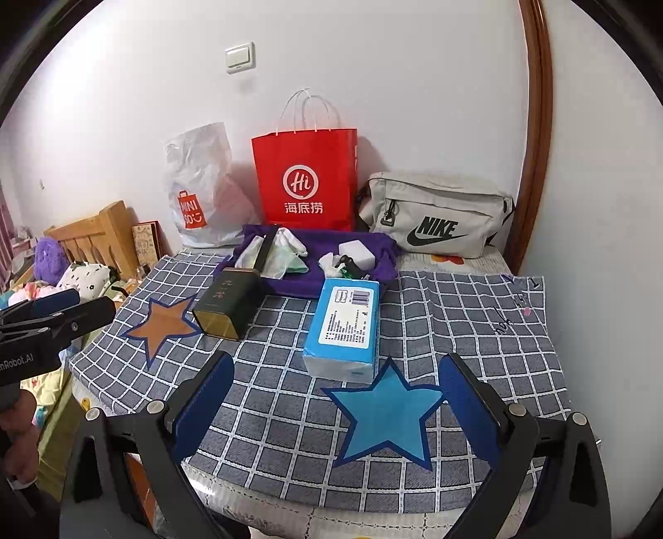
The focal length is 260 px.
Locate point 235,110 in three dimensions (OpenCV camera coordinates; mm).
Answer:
(-283, -482, 558)

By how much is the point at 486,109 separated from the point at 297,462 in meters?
0.815

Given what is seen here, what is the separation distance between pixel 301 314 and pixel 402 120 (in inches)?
20.63

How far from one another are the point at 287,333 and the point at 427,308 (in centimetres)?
24.0

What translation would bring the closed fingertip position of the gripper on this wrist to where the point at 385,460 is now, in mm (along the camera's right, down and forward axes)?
(54, 165, 106)

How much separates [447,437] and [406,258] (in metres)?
0.406

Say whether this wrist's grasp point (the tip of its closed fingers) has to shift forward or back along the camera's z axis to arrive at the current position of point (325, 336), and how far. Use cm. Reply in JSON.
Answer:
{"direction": "forward", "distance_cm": 19.6}

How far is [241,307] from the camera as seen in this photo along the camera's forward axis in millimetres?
390

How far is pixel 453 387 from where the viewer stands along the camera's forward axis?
9.4 centimetres

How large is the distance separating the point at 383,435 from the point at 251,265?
1.283 feet

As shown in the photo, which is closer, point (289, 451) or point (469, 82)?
point (289, 451)

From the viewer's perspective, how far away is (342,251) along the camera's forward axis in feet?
1.821

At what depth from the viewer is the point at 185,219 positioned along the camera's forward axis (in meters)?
0.572

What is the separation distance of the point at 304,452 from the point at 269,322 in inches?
9.15

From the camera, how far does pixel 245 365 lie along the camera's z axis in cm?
35.3

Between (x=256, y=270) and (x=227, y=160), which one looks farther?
(x=227, y=160)

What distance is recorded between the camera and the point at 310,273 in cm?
52.5

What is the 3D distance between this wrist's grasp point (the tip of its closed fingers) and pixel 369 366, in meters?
0.185

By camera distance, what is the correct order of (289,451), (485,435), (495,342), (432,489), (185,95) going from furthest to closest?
(185,95), (495,342), (289,451), (432,489), (485,435)

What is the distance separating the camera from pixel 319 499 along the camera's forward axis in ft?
0.654

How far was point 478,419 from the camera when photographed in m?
0.070

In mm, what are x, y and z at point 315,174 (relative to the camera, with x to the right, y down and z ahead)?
(-47, -242, 538)

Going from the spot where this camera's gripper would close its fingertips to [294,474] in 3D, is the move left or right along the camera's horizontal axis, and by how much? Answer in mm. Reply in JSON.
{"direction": "left", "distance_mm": 49}

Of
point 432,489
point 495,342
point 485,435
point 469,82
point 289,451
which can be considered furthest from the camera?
point 469,82

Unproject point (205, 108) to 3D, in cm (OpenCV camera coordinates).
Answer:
(-39.0, -51.7, 55.2)

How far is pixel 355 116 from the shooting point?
1.788 ft

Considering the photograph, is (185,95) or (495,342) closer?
(495,342)
